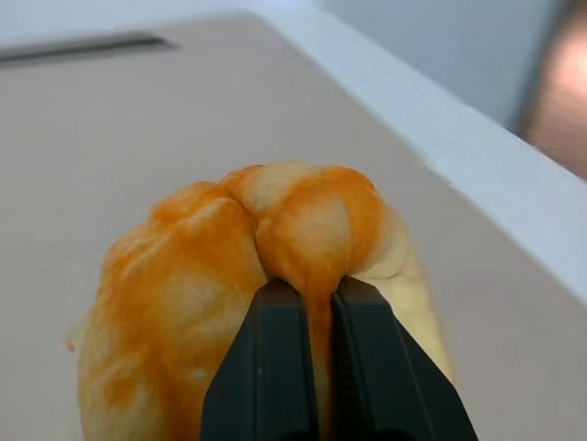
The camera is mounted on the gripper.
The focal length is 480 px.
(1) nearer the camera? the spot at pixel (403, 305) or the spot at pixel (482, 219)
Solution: the spot at pixel (403, 305)
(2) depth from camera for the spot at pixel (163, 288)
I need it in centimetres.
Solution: roughly 9.3 cm
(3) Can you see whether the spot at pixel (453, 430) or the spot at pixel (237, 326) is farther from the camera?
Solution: the spot at pixel (237, 326)
